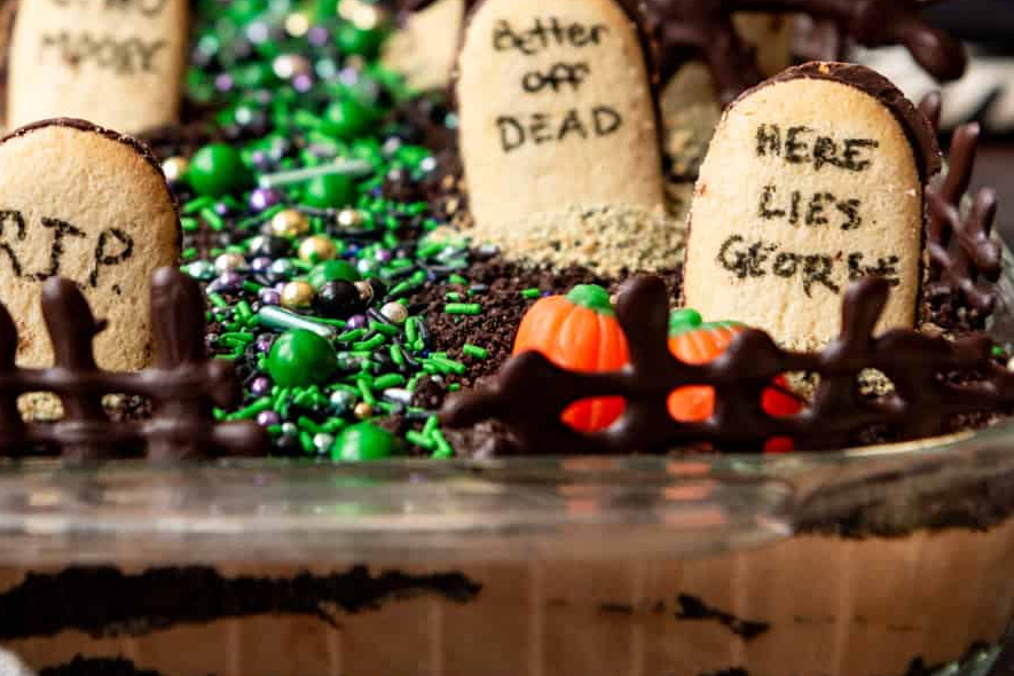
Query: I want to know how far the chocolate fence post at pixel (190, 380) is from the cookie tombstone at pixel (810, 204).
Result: approx. 4.7 in
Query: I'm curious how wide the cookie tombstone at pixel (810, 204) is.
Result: approx. 1.6 in
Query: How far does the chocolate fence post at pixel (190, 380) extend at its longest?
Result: approx. 1.2 in
